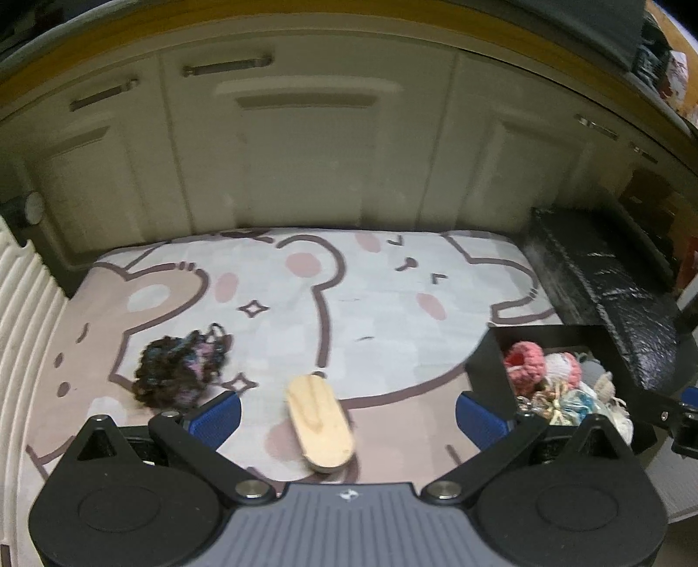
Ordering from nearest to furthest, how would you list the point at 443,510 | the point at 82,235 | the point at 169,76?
the point at 443,510
the point at 169,76
the point at 82,235

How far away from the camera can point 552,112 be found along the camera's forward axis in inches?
13.87

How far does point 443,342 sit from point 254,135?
32.7cm

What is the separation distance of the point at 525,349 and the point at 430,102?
310 mm

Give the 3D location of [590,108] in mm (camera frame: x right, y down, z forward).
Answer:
(374, -307, 343)

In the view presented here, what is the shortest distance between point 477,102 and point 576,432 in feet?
1.363

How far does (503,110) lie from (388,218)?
0.776 ft

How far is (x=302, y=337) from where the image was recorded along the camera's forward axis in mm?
348

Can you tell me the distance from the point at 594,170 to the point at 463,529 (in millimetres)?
640

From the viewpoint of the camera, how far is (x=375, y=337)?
1.182 feet

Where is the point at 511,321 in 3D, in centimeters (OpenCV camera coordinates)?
(21.3, 2.4, 40.5)

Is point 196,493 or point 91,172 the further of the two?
point 91,172

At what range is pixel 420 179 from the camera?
0.441 meters

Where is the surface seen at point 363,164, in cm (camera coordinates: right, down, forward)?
(1.5, -18.3, 40.6)

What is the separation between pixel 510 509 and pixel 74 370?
427mm

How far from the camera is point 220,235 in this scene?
0.440 meters

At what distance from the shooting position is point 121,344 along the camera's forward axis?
1.032 ft

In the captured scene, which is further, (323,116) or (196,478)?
(323,116)

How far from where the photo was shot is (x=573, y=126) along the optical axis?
37.0cm

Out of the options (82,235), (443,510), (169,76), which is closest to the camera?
(443,510)

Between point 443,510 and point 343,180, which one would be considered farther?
point 343,180

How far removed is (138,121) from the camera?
27.7cm

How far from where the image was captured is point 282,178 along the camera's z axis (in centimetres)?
39.7
